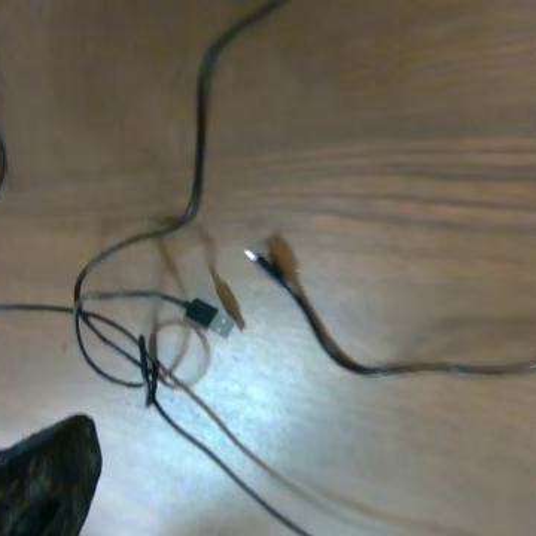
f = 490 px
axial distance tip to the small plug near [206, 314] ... 19.0cm
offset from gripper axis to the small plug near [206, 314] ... Left by 8.2cm / down by 8.2cm
